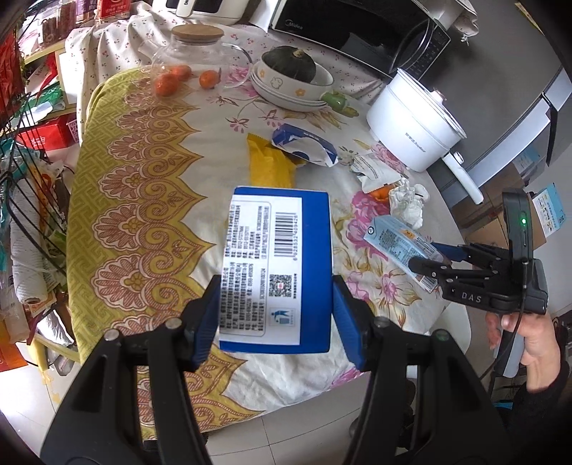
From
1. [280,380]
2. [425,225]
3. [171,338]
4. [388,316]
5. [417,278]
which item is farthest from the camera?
[425,225]

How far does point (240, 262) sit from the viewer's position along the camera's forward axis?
10.9cm

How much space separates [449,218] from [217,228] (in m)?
0.577

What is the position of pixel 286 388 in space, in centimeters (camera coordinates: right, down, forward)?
(1.0, 16.4, 17.6)

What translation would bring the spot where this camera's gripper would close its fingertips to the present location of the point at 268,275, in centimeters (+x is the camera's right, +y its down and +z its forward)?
(-0.4, -1.0, -2.3)

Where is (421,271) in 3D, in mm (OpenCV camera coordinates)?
(160, 51, 201)

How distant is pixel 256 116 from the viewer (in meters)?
0.347

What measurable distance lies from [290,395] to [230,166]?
0.919ft

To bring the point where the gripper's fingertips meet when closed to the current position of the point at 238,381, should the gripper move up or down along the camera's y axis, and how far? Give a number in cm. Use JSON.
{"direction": "down", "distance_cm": 11.2}

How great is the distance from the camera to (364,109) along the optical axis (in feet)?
1.760

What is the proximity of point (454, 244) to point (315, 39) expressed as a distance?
58.4 centimetres

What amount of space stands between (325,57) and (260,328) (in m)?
0.576

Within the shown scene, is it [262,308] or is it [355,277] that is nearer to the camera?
[262,308]

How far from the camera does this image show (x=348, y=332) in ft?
0.259

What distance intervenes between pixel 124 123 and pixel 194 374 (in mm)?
339

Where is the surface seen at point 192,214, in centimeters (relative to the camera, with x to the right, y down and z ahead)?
(-9.1, -1.2, 22.8)

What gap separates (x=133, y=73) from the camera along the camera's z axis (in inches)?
11.35

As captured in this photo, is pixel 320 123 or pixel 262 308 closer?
pixel 262 308

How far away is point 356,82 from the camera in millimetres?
509

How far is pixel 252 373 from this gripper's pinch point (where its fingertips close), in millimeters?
119

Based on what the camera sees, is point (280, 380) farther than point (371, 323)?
Yes

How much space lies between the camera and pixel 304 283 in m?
0.107

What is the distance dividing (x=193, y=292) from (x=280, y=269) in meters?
0.124

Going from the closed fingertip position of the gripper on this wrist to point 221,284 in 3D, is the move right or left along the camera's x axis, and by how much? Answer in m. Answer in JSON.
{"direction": "left", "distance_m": 0.027}

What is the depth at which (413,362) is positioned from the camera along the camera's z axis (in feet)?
0.193

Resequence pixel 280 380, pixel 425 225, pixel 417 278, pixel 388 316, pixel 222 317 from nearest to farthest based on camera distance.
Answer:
pixel 222 317 → pixel 280 380 → pixel 417 278 → pixel 388 316 → pixel 425 225

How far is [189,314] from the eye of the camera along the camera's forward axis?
8.0 centimetres
